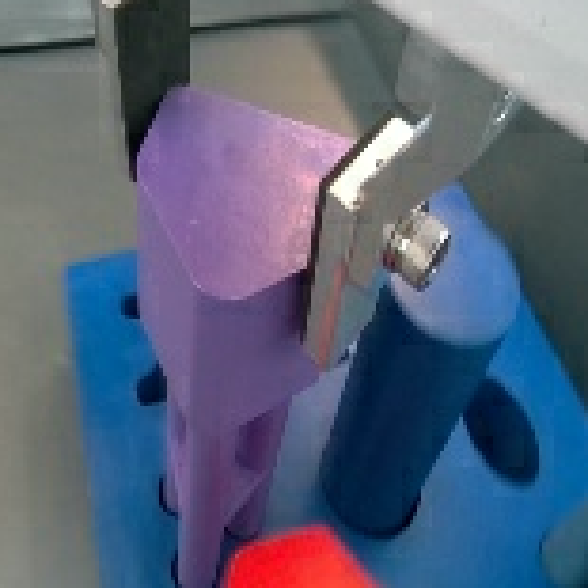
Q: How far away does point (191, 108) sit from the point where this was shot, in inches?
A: 5.9in
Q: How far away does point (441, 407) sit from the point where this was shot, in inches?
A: 7.8in
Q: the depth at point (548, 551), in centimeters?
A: 24.7cm
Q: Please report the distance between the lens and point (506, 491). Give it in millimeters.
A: 267mm
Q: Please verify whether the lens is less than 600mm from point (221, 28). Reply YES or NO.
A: YES
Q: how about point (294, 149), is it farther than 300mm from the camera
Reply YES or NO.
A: NO
